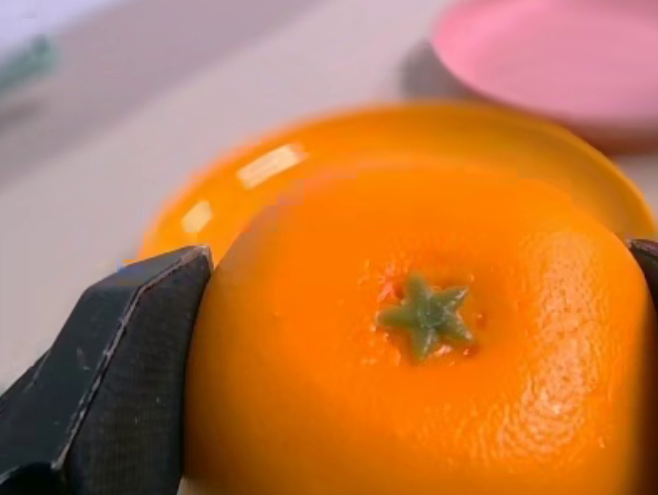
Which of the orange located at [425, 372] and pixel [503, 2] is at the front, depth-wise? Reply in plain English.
The orange located at [425, 372], I think.
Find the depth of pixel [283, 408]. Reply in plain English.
Estimated at 7.5cm.
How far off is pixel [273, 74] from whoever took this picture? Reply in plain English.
The camera is 43.2cm from pixel [273, 74].
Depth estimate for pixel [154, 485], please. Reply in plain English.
The camera is 7.7cm from pixel [154, 485].
